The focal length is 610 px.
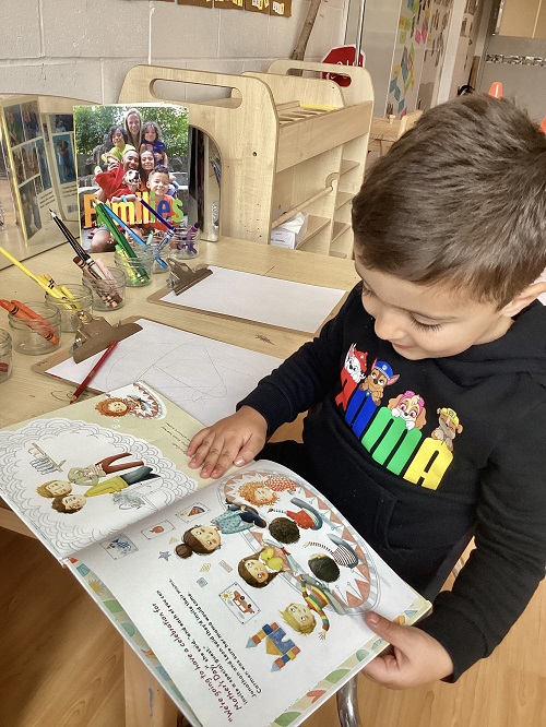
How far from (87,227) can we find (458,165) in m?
0.79

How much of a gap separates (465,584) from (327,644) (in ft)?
0.61

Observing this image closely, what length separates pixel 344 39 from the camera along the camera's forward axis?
269cm

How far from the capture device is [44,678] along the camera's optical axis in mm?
1126

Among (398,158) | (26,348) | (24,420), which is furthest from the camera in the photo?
(26,348)

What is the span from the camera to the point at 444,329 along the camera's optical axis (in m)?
0.59

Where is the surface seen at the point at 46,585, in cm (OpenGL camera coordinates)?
(-49, -48, -131)

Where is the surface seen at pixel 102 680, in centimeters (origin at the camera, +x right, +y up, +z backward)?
(-32, -59, -113)

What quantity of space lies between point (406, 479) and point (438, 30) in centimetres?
440

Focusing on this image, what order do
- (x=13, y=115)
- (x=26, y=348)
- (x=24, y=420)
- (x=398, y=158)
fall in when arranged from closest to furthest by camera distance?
1. (x=398, y=158)
2. (x=24, y=420)
3. (x=26, y=348)
4. (x=13, y=115)

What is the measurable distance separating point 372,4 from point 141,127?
214 centimetres

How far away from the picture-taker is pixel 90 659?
1168 mm

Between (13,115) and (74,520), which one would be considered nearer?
(74,520)

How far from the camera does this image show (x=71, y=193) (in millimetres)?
1155

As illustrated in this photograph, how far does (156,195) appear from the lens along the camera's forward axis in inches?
46.3

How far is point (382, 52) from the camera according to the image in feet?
9.92

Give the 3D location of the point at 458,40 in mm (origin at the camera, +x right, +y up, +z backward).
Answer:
(1393, 2428, -4586)

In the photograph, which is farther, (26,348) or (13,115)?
(13,115)

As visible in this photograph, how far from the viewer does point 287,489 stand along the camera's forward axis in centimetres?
65

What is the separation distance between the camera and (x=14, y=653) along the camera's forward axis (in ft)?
3.83

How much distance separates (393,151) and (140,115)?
2.30 feet

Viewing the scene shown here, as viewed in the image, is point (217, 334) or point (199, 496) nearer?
point (199, 496)

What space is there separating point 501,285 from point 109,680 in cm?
101
